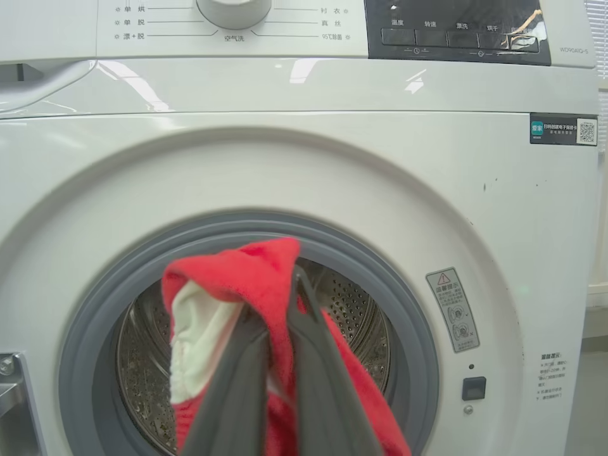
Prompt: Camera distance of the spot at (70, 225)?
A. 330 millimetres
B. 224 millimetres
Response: B

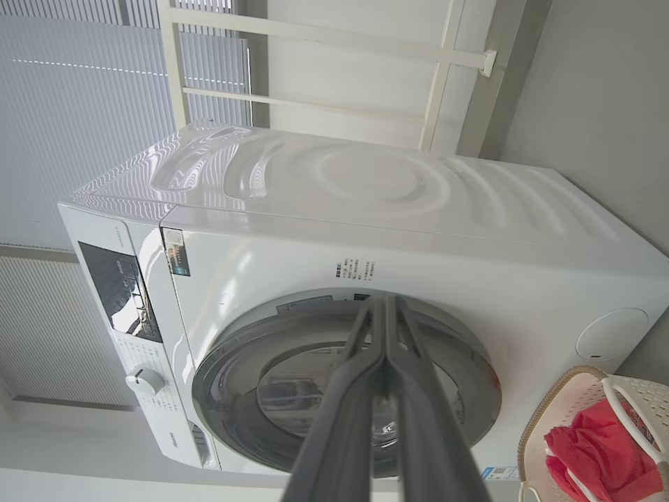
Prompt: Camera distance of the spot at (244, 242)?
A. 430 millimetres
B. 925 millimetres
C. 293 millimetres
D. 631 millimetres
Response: A

